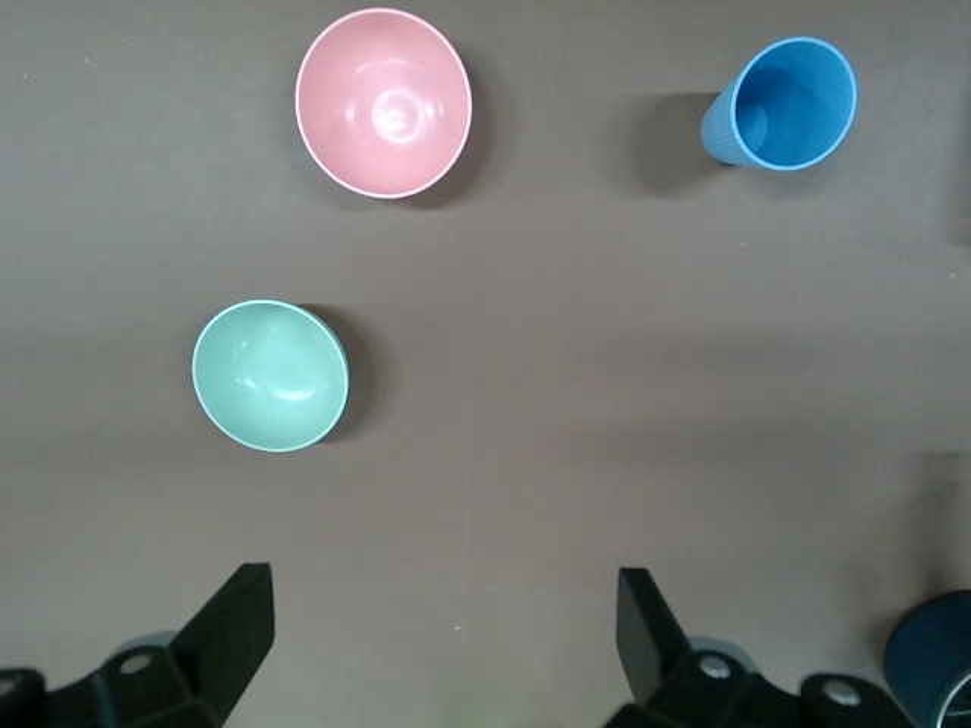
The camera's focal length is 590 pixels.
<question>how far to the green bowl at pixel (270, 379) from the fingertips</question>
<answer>16.9 inches</answer>
